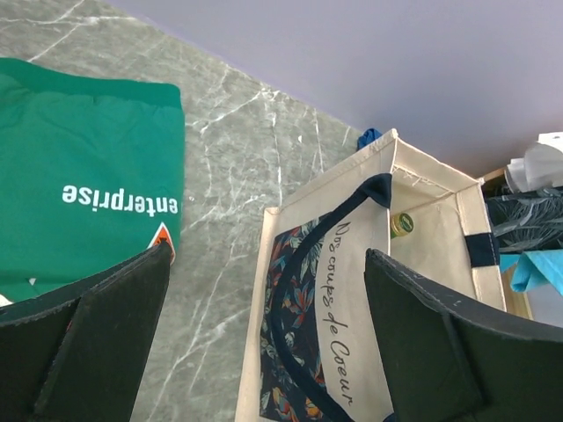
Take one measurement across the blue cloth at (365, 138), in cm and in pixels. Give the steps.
Real span ≈ 4.8 cm
Opposite edges: (357, 144), (376, 131)
Span in pixels = √((376 − 357)² + (144 − 131)²) = 23 px
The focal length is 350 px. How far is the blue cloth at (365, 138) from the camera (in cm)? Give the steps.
Depth = focal length × real span / span in pixels = 350 × 4.8 / 23 = 73.0 cm
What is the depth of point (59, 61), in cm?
44.9
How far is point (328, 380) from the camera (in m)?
0.320
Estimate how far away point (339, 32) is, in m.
0.551
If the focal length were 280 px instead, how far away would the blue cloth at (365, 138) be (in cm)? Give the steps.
Depth = focal length × real span / span in pixels = 280 × 4.8 / 23 = 58.4 cm
